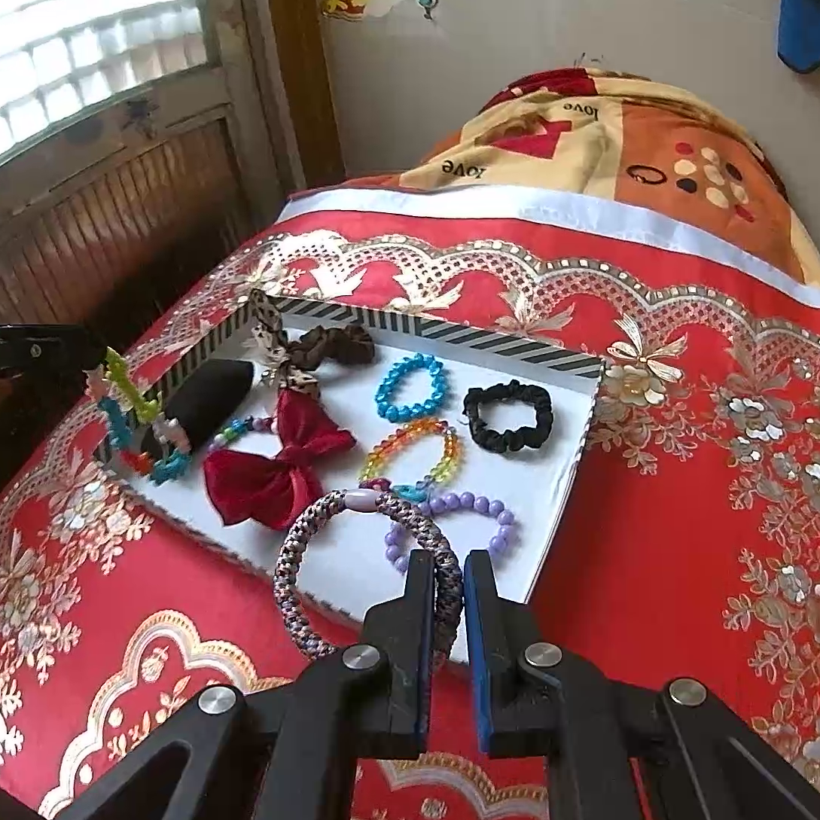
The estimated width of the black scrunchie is 5.8 cm.
